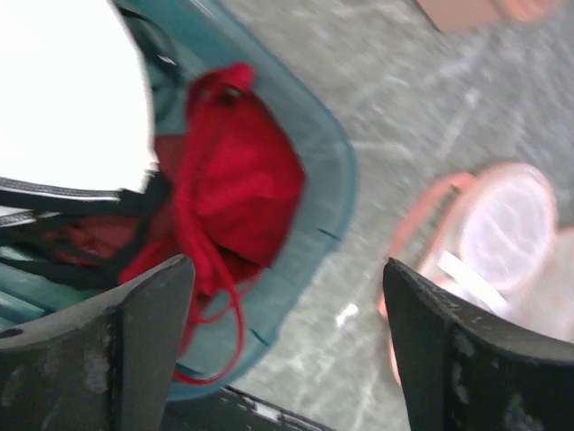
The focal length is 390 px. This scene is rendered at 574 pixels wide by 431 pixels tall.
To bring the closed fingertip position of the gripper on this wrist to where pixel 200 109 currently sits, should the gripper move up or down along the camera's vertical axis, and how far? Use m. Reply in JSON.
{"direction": "up", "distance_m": 0.087}

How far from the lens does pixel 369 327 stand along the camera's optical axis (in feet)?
1.446

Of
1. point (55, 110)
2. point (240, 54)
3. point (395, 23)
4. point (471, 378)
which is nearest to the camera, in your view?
point (471, 378)

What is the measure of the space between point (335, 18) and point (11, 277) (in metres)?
0.359

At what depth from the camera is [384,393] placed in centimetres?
46.3

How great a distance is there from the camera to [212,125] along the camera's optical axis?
0.831 feet

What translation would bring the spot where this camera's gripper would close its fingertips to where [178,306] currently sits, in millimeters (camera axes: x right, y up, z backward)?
(-37, -12, 18)

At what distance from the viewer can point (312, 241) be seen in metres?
0.317

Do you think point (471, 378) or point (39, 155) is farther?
point (39, 155)

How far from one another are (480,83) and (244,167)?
1.127 feet

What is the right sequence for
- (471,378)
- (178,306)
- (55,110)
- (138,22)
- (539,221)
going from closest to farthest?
(471,378)
(178,306)
(55,110)
(138,22)
(539,221)

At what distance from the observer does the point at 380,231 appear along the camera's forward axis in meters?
0.428

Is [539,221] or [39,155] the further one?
[539,221]

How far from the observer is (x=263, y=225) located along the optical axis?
288 mm

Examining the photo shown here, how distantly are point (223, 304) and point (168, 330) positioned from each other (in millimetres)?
198

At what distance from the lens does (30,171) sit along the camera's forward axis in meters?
0.245

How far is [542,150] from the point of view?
1.664 feet

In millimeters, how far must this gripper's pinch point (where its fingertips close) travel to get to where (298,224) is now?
186

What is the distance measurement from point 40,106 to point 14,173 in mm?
44

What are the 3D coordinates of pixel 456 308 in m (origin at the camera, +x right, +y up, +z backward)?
(0.042, -0.023, -0.093)

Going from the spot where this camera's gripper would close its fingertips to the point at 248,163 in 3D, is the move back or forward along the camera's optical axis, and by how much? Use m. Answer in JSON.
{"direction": "forward", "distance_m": 0.118}

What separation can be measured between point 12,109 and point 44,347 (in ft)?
0.725

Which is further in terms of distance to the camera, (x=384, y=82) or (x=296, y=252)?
(x=384, y=82)

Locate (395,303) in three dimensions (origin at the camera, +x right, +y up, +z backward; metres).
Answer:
(0.036, -0.029, -0.127)

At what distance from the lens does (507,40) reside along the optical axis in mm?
458

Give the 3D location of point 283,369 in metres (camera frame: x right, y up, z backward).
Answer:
(-0.003, -0.163, -0.408)

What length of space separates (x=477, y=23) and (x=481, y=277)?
28.7cm
